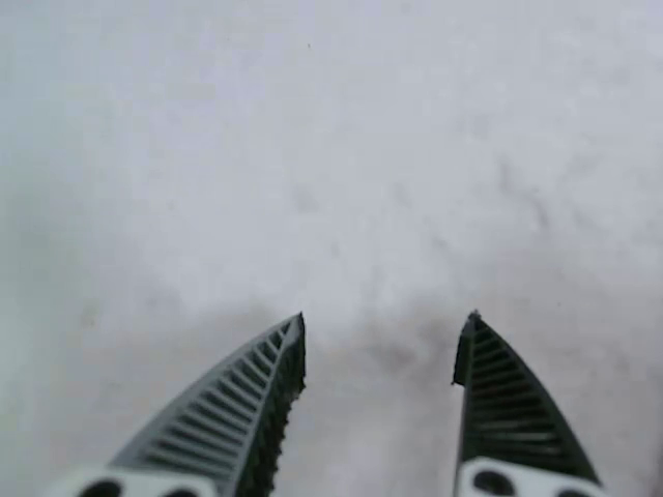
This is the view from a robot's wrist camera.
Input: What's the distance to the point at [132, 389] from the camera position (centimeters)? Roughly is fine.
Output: 14 cm
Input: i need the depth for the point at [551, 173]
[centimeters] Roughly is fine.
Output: 14 cm
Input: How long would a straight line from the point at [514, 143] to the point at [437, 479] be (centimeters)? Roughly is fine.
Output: 10 cm
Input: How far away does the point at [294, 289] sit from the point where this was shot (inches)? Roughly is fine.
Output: 6 in
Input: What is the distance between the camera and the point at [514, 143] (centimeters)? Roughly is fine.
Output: 14 cm
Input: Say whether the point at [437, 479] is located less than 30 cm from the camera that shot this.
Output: Yes
